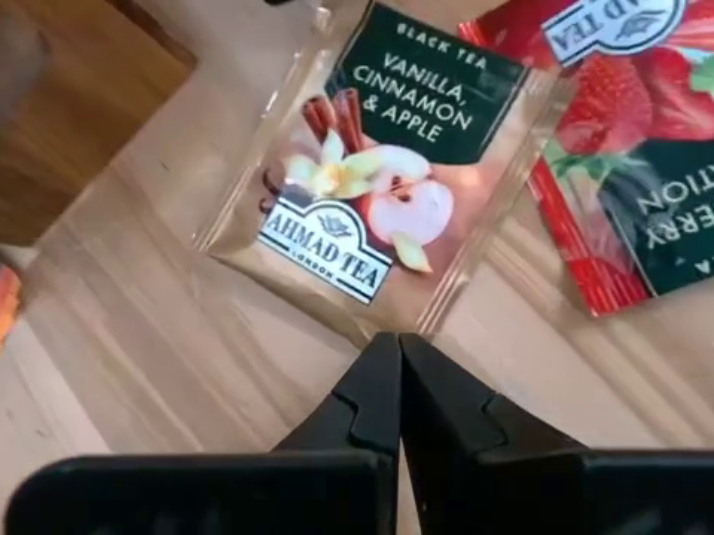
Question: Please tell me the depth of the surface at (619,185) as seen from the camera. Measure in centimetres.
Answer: 9.9 centimetres

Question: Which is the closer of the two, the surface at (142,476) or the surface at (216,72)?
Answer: the surface at (142,476)

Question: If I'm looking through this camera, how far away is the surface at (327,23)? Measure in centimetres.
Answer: 12.7 centimetres

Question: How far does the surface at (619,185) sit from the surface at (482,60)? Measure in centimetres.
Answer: 4.2 centimetres

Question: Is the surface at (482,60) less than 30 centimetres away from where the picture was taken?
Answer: yes

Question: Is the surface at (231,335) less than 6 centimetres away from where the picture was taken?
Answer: no

